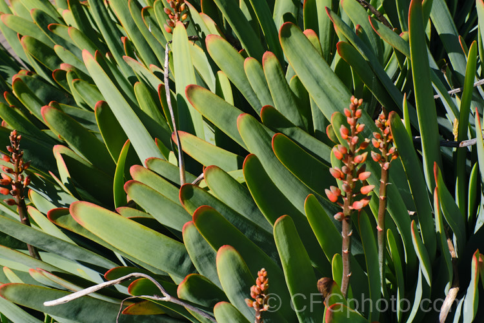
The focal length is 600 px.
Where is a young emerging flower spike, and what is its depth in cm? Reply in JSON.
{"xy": [350, 179], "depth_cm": 61.0}
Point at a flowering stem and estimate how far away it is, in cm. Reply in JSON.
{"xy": [382, 223], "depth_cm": 69.9}
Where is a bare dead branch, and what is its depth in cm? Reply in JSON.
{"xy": [122, 279], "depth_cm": 76.8}
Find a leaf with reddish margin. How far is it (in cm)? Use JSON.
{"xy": [133, 238], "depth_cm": 79.6}
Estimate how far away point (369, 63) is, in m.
0.914
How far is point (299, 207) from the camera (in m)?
0.817
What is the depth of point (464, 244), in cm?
83.7
